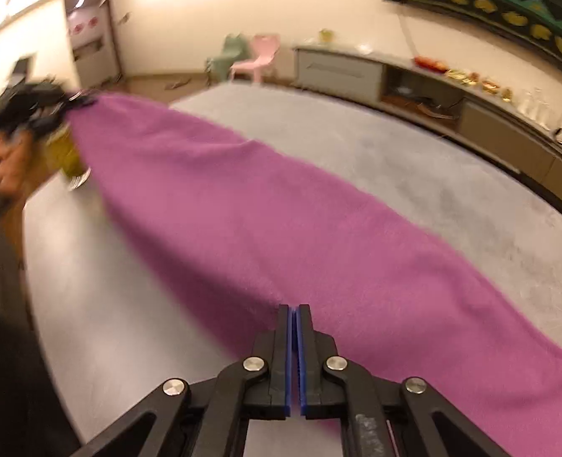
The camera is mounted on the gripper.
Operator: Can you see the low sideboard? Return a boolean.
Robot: True
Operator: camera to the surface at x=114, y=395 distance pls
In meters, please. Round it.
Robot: Roughly 0.14 m
